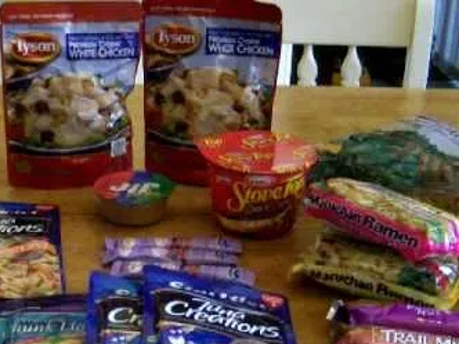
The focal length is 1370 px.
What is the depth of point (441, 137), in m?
1.19
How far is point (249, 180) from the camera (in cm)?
114.5
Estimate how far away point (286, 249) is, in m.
1.17
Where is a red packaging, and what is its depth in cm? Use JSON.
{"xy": [257, 180], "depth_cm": 114.4}
